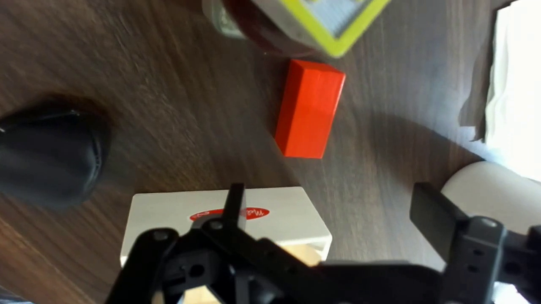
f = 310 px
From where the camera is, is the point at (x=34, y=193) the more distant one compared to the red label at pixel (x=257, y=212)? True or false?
False.
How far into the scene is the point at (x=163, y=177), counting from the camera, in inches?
9.0 in.
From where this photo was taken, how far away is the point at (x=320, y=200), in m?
0.281 m.
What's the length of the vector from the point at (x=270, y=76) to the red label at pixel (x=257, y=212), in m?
0.098 m.
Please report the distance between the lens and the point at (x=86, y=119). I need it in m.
0.173 m.
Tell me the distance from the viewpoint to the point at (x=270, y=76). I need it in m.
0.212 m.
